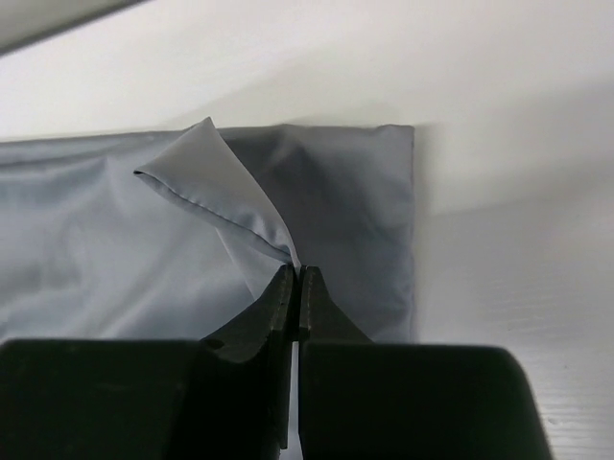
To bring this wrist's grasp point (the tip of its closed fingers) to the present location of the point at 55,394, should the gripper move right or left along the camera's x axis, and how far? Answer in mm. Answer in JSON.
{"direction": "left", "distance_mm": 16}

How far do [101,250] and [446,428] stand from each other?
11.87 inches

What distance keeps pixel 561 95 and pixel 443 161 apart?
0.07 meters

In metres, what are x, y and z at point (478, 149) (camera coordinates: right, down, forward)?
(0.093, -0.044, 0.214)

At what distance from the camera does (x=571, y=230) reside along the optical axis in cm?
20.2

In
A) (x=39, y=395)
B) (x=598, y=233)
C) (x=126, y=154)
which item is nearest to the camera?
(x=39, y=395)

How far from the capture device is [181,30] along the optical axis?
0.870ft

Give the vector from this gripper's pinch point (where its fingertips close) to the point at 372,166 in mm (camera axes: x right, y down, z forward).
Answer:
(39, -54, 69)

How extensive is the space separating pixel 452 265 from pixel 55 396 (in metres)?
0.21

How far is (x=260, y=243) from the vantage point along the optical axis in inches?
7.42

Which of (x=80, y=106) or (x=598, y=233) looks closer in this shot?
(x=598, y=233)

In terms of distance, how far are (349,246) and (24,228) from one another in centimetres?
26.1

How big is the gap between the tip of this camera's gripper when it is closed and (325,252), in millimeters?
85

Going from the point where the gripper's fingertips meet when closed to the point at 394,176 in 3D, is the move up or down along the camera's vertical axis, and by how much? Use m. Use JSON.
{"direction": "up", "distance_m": 0.048}

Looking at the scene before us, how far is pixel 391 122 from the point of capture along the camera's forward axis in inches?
8.91

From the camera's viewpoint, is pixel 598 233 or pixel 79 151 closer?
pixel 598 233

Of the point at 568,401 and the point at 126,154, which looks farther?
the point at 126,154

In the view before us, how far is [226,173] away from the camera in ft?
0.60

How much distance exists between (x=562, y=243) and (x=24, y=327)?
1.269 feet

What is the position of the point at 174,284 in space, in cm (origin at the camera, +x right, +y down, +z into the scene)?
(-9.9, 4.0, 26.2)

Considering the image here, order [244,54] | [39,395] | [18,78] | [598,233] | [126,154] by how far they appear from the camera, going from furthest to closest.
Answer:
[18,78], [126,154], [244,54], [598,233], [39,395]

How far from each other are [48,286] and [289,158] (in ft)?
0.73

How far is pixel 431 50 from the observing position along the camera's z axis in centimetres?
21.9

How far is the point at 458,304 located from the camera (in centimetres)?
21.8

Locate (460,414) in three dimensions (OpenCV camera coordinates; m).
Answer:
(0.011, 0.015, 0.030)

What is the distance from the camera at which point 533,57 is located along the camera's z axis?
0.20 meters

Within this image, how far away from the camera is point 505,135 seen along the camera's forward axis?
0.689ft
